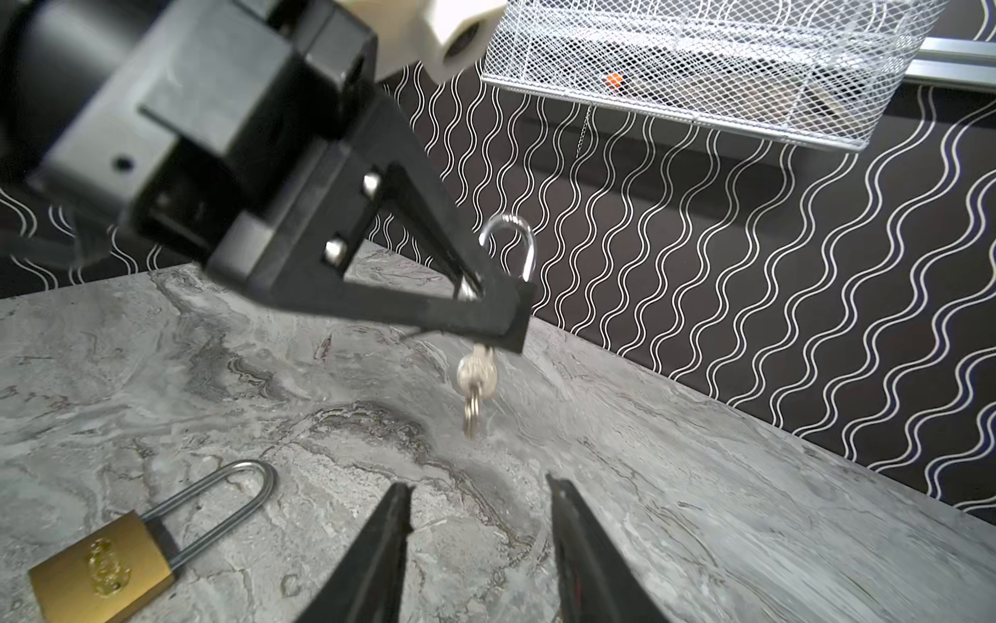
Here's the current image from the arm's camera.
Rotate this image 180 degrees: would the key located at (475, 371) then appear lower than the brass padlock located at (102, 566)?
Answer: yes
Suppose the key located at (475, 371) and the brass padlock located at (102, 566) trade spots. Would the key located at (475, 371) then be the one farther right in the image?
Answer: no
Pick the item nearer the photo's right edge: the brass padlock located at (102, 566) or the key located at (475, 371)?
Answer: the key
If a flash went off at the camera, which object would its light reach last, the brass padlock located at (102, 566) or the key located at (475, 371)?
Answer: the brass padlock
